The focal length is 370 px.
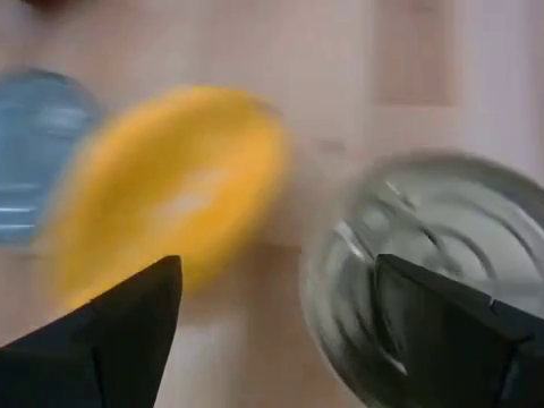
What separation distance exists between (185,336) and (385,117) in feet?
0.46

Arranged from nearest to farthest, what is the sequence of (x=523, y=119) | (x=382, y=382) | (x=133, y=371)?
(x=133, y=371)
(x=382, y=382)
(x=523, y=119)

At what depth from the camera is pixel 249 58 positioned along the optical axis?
203 millimetres

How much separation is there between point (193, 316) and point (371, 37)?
0.17 m

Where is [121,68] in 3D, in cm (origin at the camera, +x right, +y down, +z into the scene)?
(-8.8, -7.9, 20.9)

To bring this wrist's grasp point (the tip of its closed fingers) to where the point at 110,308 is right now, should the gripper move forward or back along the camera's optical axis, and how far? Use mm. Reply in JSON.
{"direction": "back", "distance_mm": 41}

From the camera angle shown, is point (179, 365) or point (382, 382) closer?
point (382, 382)

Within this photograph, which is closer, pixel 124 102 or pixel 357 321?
pixel 357 321

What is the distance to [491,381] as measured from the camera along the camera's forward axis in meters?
0.07

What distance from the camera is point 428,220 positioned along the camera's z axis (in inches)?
4.53

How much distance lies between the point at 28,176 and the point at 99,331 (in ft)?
0.39

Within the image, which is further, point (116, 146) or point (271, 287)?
point (271, 287)

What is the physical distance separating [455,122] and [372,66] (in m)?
0.05

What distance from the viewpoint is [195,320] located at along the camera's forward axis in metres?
0.16

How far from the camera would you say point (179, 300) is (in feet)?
0.33

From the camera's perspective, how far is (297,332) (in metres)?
0.15

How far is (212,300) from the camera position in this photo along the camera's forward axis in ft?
0.52

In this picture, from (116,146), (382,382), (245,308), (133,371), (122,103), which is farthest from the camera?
(122,103)

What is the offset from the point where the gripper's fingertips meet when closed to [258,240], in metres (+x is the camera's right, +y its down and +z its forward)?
(-0.009, -0.004, 0.057)

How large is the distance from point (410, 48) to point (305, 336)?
155 millimetres

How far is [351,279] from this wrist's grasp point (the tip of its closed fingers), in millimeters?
21

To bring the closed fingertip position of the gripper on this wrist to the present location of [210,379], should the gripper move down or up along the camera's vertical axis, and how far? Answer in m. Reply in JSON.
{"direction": "down", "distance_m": 0.051}

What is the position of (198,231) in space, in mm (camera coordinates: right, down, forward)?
(-24, 9, 119)

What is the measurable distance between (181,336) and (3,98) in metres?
0.14

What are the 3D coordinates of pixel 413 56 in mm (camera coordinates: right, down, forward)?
(73, -77, 195)

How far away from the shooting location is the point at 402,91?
0.19 meters

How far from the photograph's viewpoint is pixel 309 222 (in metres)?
0.17
